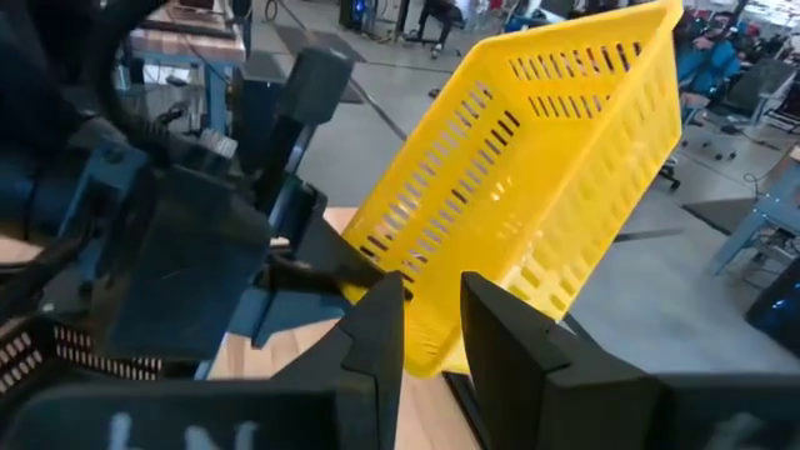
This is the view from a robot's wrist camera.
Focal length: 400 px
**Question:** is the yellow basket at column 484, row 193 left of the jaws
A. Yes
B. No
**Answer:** B

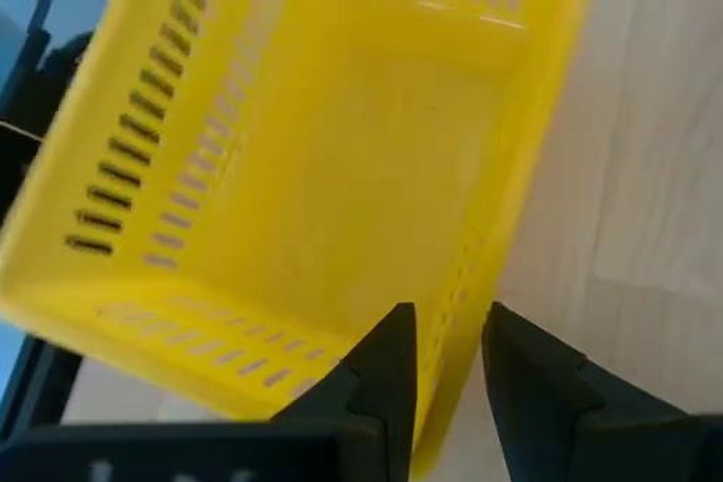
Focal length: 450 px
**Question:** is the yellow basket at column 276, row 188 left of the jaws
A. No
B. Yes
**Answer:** B

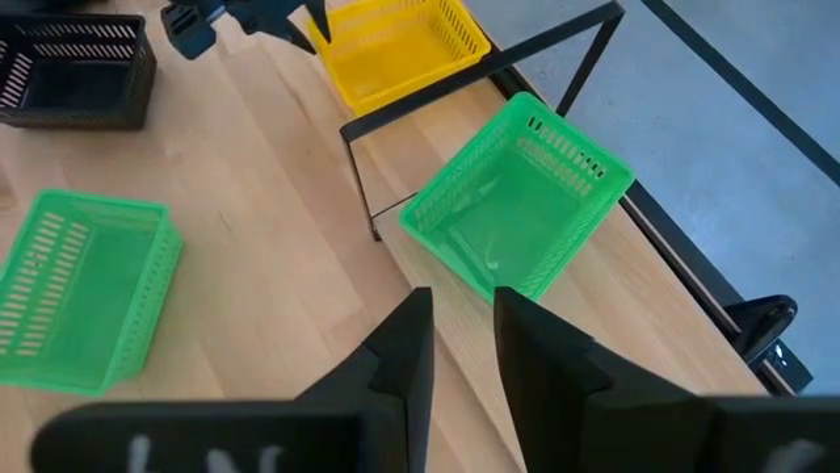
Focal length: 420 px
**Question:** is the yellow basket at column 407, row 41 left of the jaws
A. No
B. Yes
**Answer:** B

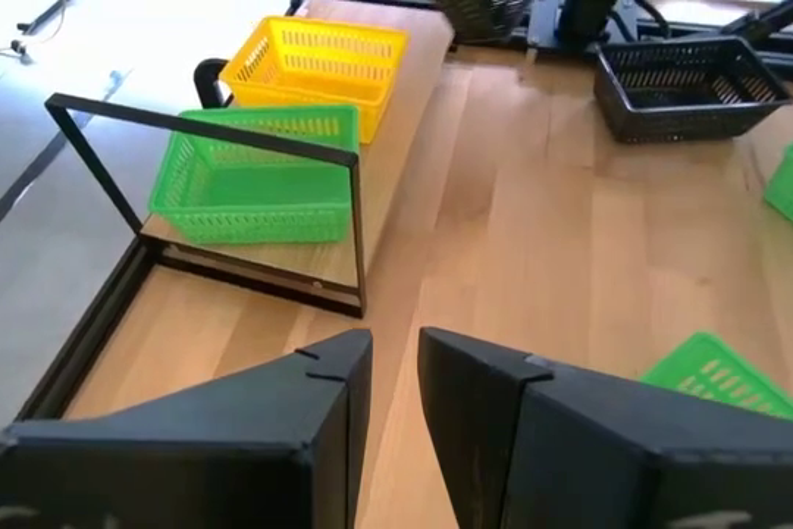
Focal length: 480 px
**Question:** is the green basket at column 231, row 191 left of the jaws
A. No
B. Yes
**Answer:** B

